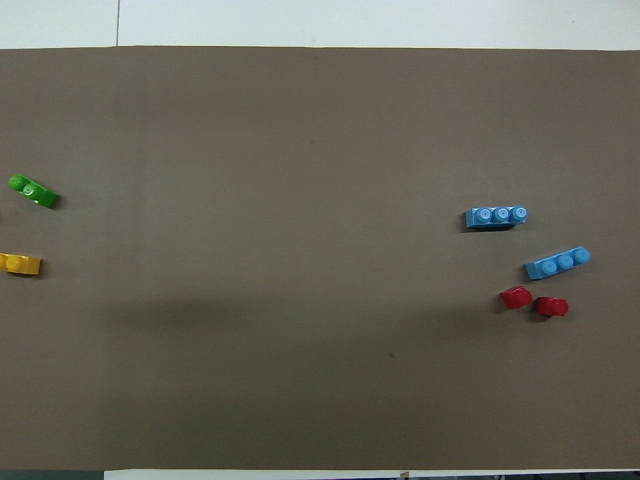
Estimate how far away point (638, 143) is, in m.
0.881
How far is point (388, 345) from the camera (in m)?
0.838
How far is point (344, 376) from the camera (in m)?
0.832
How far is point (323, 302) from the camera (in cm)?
84.5
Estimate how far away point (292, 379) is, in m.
0.831
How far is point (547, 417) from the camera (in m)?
0.820
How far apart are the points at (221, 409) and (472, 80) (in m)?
0.781
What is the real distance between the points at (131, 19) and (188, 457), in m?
0.843
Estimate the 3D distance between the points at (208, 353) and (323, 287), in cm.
24.2
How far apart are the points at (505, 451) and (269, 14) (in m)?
0.939
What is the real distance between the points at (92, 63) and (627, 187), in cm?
106.2
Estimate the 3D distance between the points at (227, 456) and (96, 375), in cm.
27.6
